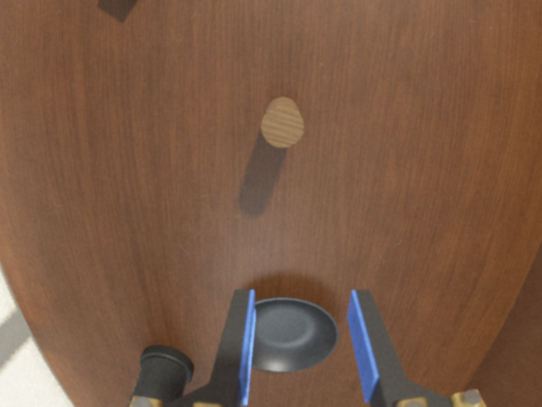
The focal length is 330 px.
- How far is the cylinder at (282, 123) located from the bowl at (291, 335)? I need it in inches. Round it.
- 12 inches
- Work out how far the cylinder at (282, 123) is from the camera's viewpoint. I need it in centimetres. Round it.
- 24 centimetres
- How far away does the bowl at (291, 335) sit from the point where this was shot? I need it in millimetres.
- 430 millimetres
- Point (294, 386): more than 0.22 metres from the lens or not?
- Yes
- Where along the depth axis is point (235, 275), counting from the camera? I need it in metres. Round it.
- 0.40 metres
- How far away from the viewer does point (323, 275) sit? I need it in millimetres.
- 392 millimetres
